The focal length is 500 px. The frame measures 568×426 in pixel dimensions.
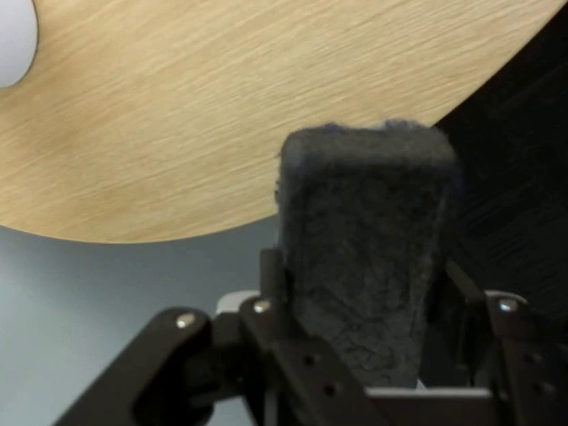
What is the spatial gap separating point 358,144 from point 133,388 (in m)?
0.086

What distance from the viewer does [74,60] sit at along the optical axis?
12.55 inches

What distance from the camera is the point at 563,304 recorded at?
3.593 ft

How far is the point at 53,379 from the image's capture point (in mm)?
465

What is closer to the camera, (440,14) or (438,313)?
(438,313)

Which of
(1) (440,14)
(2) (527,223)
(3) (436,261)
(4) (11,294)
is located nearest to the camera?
(3) (436,261)

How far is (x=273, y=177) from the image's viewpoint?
1.019ft

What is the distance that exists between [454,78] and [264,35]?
105 mm

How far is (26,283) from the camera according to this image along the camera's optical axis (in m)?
0.497

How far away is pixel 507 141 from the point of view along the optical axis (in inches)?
39.71

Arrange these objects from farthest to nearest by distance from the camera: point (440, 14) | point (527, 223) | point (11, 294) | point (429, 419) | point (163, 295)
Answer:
point (527, 223)
point (163, 295)
point (11, 294)
point (440, 14)
point (429, 419)

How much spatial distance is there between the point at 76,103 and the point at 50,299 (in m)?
0.263

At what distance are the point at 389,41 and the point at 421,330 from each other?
6.60 inches

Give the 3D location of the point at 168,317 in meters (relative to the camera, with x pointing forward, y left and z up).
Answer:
(0.116, 0.027, -0.025)

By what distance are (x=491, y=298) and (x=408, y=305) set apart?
28 millimetres

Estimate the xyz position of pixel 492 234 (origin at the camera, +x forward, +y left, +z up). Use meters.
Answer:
(1.079, -0.440, -0.047)

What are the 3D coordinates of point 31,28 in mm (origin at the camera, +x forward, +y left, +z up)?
(313, 160, 117)

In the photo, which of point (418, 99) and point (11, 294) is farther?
point (11, 294)

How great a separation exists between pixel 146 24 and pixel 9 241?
1.064 ft

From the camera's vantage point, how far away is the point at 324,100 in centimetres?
28.6

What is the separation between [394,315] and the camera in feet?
0.507

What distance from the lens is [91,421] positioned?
8.4 centimetres

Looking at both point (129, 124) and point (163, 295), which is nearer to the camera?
point (129, 124)
